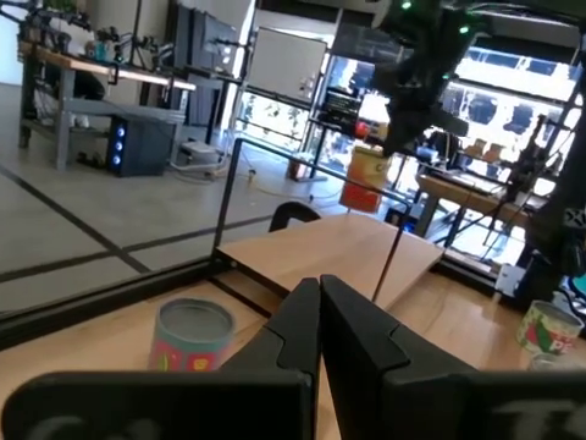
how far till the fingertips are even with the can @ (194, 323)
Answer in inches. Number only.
7.2
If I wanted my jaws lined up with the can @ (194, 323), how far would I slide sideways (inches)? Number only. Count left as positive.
3.2
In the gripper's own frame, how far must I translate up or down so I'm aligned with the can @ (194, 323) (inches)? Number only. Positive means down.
5.2
